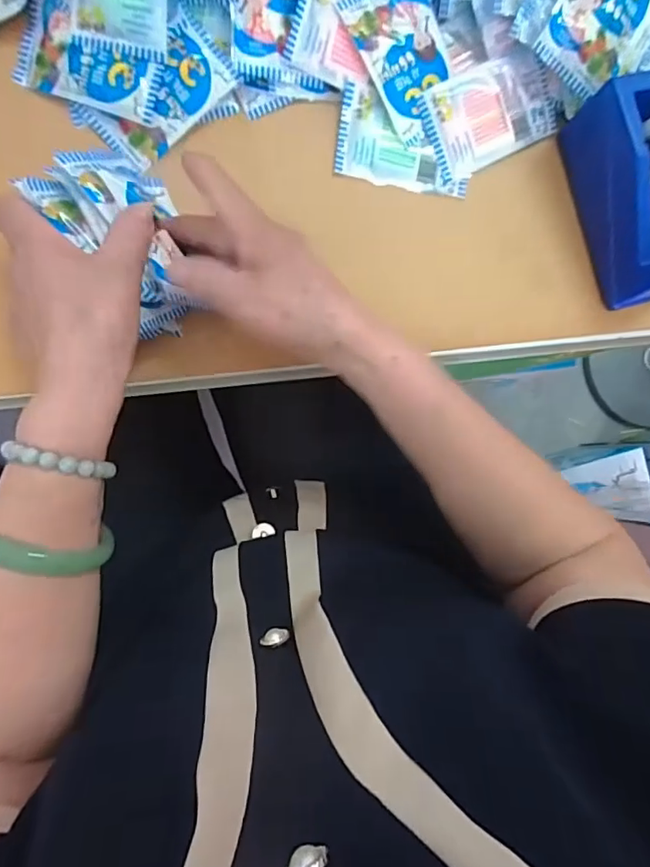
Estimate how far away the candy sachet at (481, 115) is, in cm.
39.2
